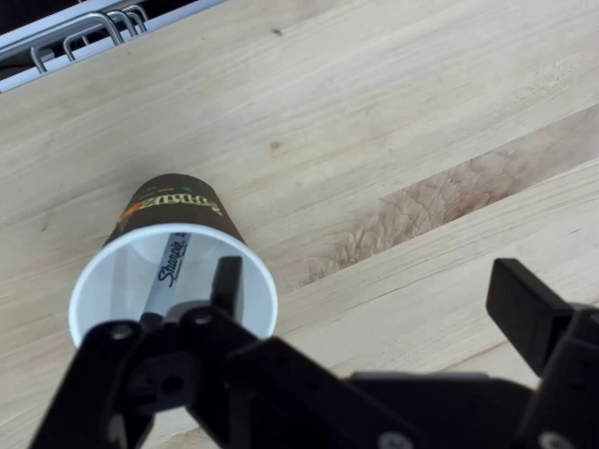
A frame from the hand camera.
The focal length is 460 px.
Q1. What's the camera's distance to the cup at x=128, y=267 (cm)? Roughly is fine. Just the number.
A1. 26

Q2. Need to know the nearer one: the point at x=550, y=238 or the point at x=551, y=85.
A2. point at x=551, y=85

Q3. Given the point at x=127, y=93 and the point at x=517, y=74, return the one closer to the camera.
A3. point at x=127, y=93

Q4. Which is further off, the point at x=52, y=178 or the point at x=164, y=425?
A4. point at x=164, y=425

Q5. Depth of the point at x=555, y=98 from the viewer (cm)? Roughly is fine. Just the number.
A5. 33

